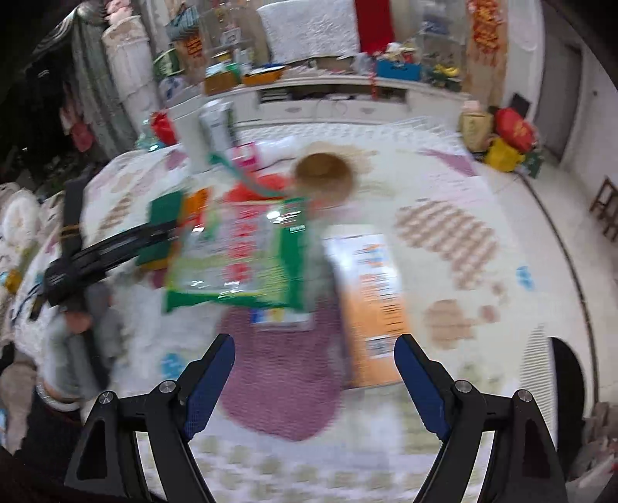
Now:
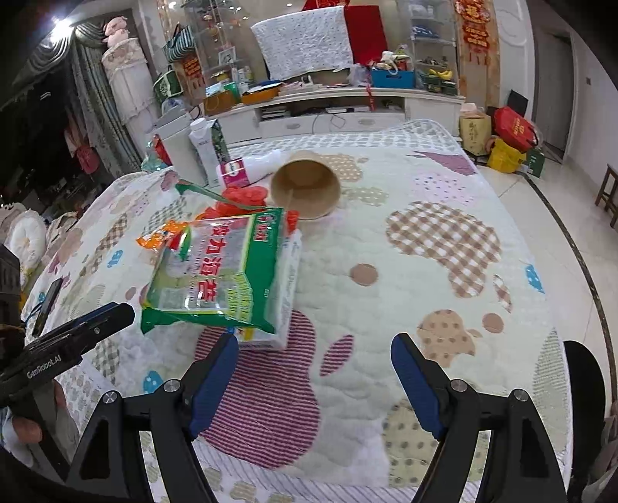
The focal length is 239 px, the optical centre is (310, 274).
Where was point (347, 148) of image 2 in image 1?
[357, 140]
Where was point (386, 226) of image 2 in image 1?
[396, 220]
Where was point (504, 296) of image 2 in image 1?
[499, 291]
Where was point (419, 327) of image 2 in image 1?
[424, 314]
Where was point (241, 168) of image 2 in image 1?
[254, 153]
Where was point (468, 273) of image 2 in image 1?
[469, 268]
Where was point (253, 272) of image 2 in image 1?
[285, 257]
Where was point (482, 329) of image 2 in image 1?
[479, 319]
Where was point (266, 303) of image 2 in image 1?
[298, 285]
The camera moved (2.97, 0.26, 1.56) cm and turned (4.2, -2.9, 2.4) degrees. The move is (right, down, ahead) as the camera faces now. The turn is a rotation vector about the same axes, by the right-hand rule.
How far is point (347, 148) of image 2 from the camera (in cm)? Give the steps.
Same point in image 1: (357, 140)
Lens distortion: too large to triangulate
Depth ~ 39.8 cm
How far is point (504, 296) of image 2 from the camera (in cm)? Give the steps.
Same point in image 1: (499, 291)
Lens distortion: too large to triangulate
Depth ~ 16.4 cm
